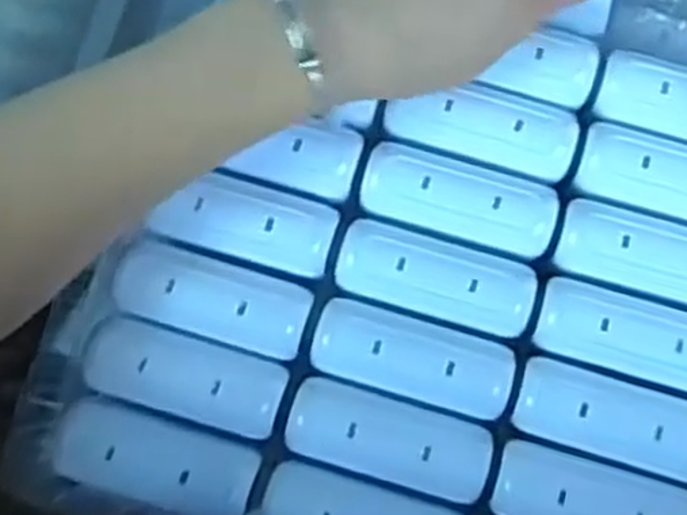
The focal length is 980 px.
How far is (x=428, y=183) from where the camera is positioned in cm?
37.5

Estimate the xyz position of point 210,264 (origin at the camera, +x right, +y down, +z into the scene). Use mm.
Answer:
(-49, 2, 379)

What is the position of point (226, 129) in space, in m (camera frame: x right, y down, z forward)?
(-0.040, -0.045, 0.340)

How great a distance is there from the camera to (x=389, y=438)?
1.214 ft

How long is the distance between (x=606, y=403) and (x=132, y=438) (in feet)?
0.567

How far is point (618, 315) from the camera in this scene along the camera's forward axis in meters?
0.369

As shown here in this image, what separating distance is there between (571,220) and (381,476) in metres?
0.118

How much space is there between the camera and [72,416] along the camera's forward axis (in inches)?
14.67

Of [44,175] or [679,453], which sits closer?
[44,175]

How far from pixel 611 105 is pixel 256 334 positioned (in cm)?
16.3

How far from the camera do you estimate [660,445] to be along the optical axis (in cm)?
36.1

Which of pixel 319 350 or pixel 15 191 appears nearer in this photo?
pixel 15 191

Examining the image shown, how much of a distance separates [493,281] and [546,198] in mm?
38

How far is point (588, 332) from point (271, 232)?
0.410 ft

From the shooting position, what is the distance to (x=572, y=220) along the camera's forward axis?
0.374 m

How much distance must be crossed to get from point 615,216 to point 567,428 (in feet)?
0.266

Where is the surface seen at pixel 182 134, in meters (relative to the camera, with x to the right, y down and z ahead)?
(-0.054, -0.042, 0.335)

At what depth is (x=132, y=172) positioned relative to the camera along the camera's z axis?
332 mm

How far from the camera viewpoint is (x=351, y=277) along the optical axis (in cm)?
38.3

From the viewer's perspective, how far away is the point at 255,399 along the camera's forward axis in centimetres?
37.7
